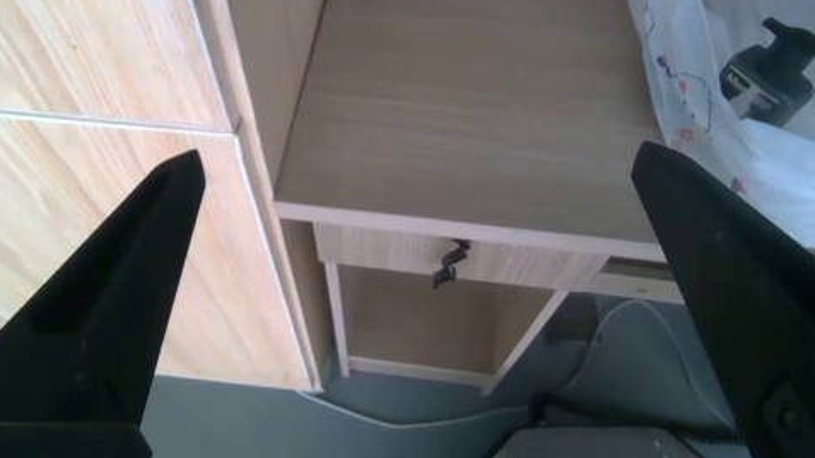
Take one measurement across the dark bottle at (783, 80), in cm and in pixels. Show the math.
True size ≈ 6.2 cm
Endpoints: (747, 47), (806, 101)
Size in pixels = √((806 - 747)² + (101 - 47)²) = 80 px
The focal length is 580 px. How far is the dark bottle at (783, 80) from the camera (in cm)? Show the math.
Distance = focal length × true size / size in pixels = 580 × 6.2 / 80 = 45.0 cm
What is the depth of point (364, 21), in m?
0.644
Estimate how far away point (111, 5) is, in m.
0.323
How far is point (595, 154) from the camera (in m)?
0.545
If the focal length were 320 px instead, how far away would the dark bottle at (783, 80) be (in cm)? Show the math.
Distance = focal length × true size / size in pixels = 320 × 6.2 / 80 = 24.8 cm
